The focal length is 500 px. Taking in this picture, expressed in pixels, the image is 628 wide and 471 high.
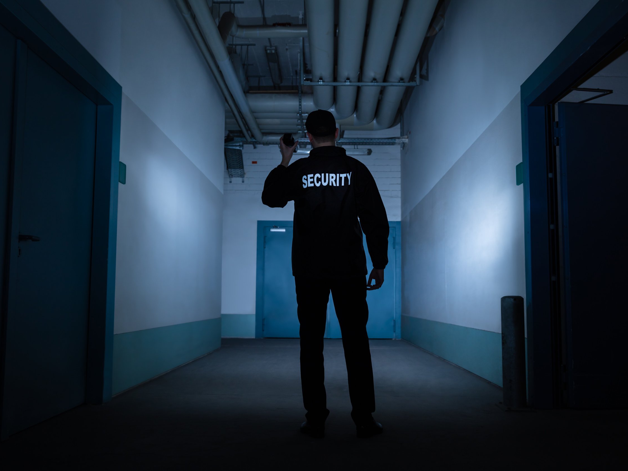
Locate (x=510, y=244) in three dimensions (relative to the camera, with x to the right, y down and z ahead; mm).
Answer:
(1349, 61, 3412)

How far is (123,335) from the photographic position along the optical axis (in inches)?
129

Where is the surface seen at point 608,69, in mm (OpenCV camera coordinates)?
(1894, -1068, 3207)

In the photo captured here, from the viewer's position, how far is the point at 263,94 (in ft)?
22.8

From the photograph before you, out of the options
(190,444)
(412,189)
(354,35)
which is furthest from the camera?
(412,189)

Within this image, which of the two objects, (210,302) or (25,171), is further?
(210,302)

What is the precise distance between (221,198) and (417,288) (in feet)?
9.39

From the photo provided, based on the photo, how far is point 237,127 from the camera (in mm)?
8241

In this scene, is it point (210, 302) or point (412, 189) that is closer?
point (210, 302)

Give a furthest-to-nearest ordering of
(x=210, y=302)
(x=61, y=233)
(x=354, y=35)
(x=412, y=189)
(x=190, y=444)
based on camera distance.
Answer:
1. (x=412, y=189)
2. (x=210, y=302)
3. (x=354, y=35)
4. (x=61, y=233)
5. (x=190, y=444)

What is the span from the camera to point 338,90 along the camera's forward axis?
20.8 feet

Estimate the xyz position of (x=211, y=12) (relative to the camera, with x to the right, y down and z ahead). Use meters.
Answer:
(-0.97, -2.12, 4.70)

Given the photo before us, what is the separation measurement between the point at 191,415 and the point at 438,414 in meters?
1.33

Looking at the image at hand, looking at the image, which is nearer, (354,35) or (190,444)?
(190,444)

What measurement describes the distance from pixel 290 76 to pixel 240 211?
2.36 meters

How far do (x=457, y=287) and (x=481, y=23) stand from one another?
2.32 meters

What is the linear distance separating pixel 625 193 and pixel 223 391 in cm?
280

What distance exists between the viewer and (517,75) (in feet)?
10.9

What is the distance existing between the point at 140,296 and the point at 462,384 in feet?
8.06

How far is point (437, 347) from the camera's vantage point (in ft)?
18.1

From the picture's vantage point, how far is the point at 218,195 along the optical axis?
20.8 feet

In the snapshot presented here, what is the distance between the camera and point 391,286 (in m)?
8.04

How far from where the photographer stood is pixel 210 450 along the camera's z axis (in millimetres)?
2009
